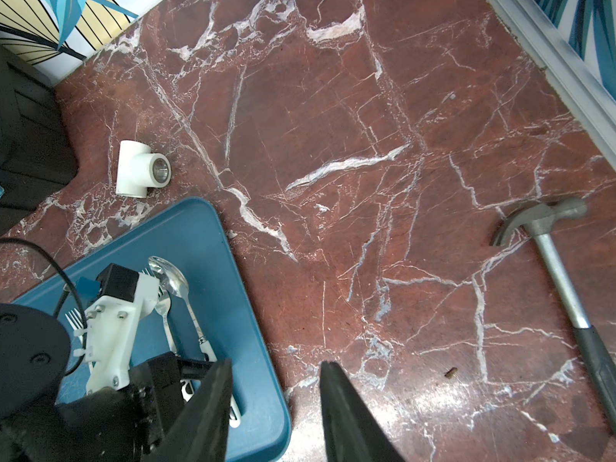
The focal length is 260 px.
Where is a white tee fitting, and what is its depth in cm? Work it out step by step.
Location: (145, 168)
Edge pixels: (141, 197), (147, 145)
Span in pixels = √((147 - 141)² + (197 - 145)²) = 52 px
Actual span ≈ 6.1 cm
Distance = focal length × actual span / span in pixels = 260 × 6.1 / 52 = 30.5 cm
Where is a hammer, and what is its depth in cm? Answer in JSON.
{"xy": [535, 218], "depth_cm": 20.9}
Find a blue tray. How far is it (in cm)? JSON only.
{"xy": [183, 236], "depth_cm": 31.1}
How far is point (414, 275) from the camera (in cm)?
24.4
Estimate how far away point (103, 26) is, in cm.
40.2
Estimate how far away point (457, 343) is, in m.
0.23
